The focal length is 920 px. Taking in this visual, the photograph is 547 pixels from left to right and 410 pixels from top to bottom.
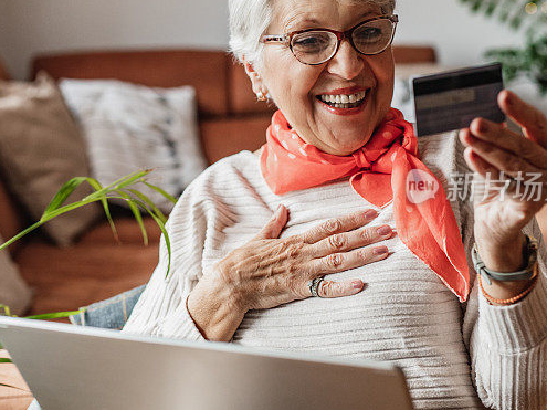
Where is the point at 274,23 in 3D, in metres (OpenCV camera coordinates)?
(0.00, -0.27, 1.35)

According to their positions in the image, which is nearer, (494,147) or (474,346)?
(494,147)

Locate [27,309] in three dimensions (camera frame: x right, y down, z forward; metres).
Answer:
(-0.65, 0.28, 2.40)

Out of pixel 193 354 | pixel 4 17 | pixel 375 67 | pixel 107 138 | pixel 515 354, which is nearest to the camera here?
pixel 193 354

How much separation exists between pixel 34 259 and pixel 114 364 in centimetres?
201

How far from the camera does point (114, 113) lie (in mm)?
3297

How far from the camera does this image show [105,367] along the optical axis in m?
0.90

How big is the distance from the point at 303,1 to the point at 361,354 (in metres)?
0.50

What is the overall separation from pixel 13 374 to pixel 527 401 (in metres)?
0.87

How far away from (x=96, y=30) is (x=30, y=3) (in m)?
0.30

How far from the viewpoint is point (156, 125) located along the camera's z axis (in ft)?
11.0

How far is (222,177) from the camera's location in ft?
4.85

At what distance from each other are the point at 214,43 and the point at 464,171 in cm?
266

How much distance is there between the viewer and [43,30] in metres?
3.83

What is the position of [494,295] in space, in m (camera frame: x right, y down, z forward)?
(0.24, 0.10, 1.04)

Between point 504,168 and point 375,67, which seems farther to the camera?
point 375,67

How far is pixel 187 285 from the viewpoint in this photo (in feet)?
4.42

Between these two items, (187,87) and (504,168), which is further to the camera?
(187,87)

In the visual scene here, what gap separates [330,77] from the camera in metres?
1.33

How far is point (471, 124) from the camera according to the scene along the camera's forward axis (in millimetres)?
861

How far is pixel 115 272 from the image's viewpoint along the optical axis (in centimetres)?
271

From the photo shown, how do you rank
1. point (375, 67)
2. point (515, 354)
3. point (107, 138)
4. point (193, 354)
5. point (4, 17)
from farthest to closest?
point (4, 17) → point (107, 138) → point (375, 67) → point (515, 354) → point (193, 354)

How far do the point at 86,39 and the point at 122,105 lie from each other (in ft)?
2.16
